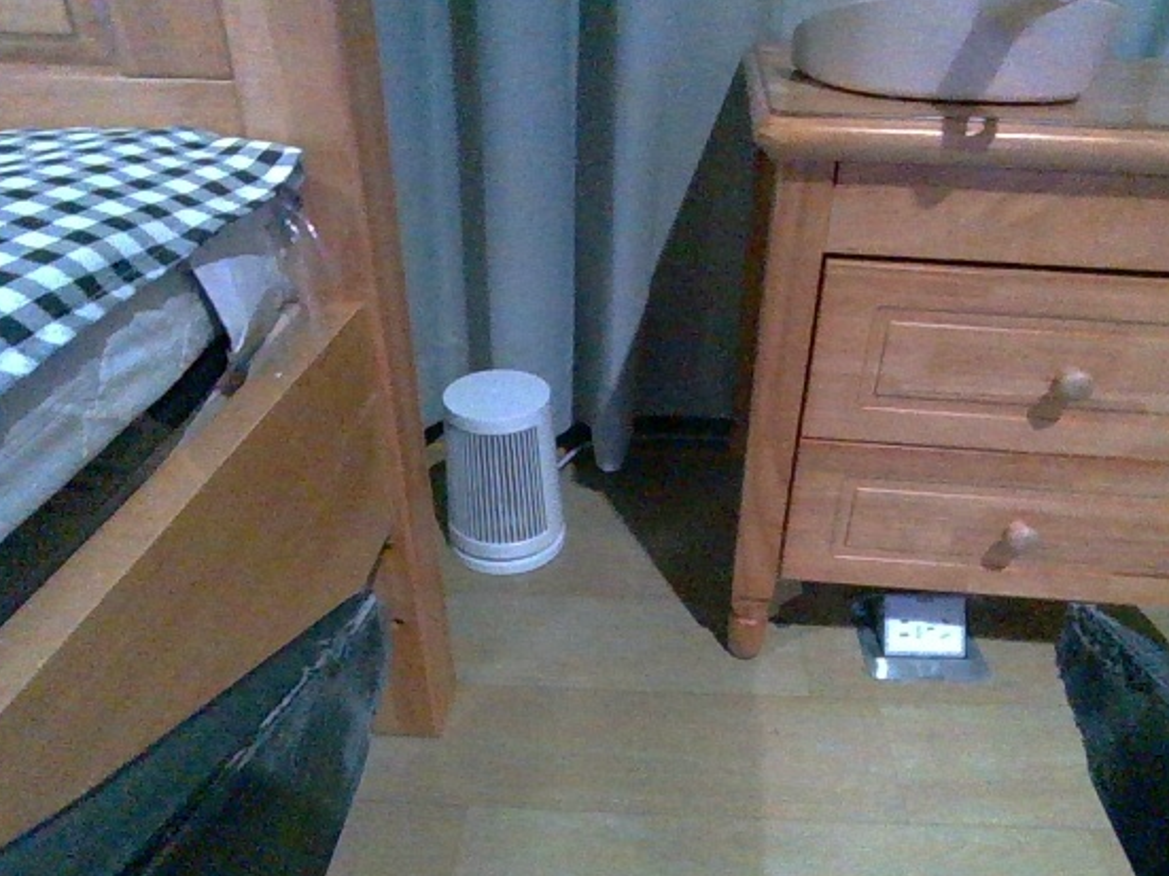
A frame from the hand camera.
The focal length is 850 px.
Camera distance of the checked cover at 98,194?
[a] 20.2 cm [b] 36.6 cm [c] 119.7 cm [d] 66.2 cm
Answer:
b
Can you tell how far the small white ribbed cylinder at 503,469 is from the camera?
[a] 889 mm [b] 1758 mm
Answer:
a
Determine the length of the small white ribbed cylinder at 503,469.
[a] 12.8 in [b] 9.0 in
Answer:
b
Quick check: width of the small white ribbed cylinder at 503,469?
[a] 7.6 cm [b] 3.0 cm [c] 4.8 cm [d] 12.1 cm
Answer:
d
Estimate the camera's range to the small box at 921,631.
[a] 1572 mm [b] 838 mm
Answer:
b
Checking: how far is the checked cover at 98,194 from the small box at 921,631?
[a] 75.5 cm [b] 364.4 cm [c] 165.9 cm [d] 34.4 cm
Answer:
a
